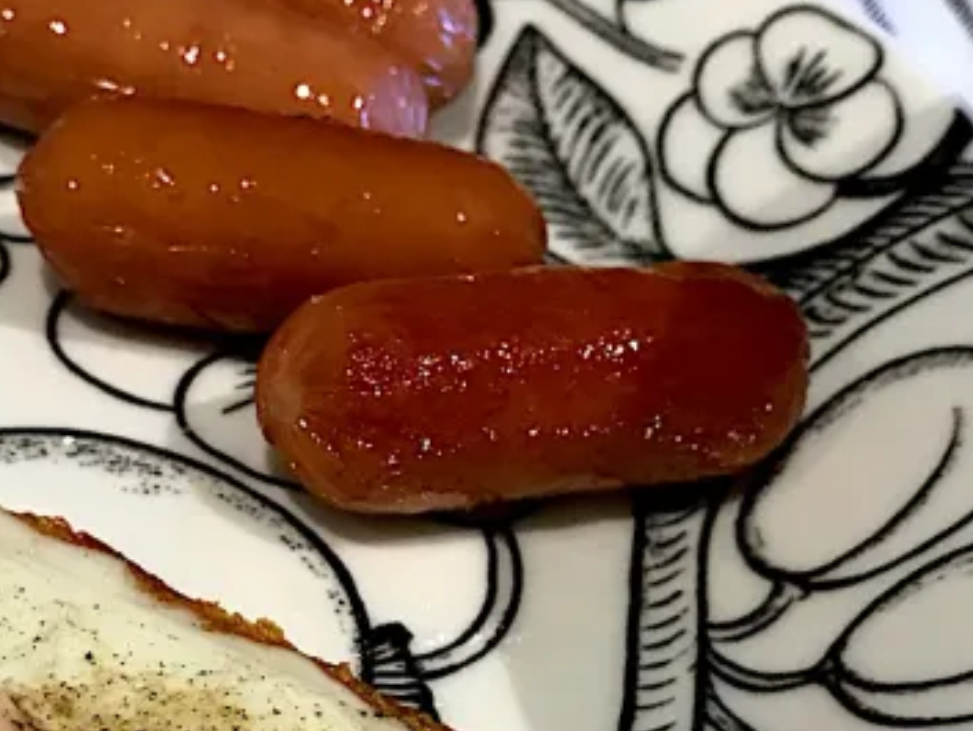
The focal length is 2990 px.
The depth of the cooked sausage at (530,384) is 24.6 centimetres.
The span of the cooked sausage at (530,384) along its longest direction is 4.5 centimetres.
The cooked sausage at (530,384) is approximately 1.8 centimetres in width.
